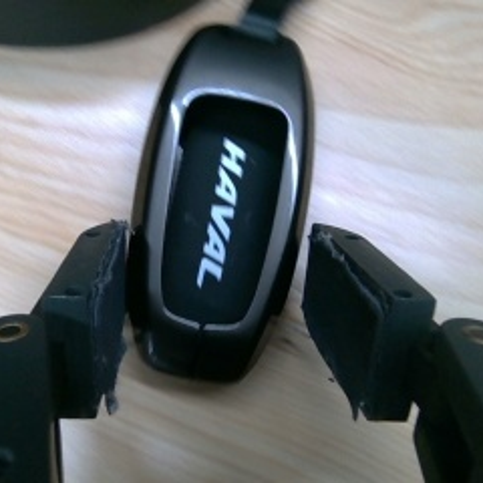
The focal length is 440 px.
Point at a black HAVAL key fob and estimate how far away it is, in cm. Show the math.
Position in the image: (218, 216)
Edge pixels: (139, 173), (304, 198)
Span in pixels = √((304 - 139)² + (198 - 173)²) = 167 px
Real span ≈ 3.5 cm
Distance from the camera = focal length · real span / span in pixels = 440 · 3.5 / 167 = 9.2 cm
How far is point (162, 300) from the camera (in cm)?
8.9
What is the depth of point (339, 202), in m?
0.12
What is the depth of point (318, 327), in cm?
9.1
